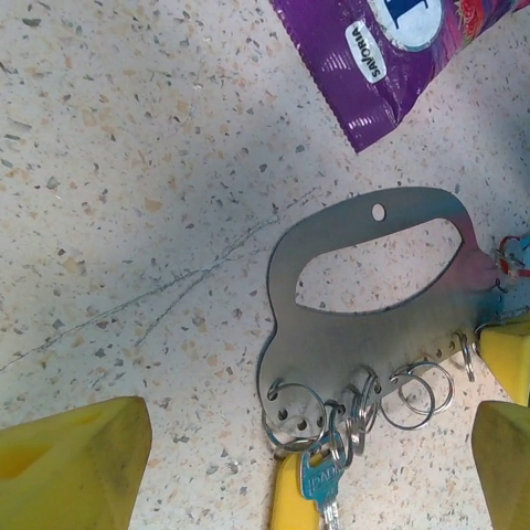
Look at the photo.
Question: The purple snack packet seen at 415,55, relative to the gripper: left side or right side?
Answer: right

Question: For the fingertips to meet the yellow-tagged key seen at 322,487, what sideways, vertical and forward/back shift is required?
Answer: right: 0 cm / down: 7 cm / forward: 4 cm

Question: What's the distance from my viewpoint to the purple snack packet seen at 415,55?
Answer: 17 cm

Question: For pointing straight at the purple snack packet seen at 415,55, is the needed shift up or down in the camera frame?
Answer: up

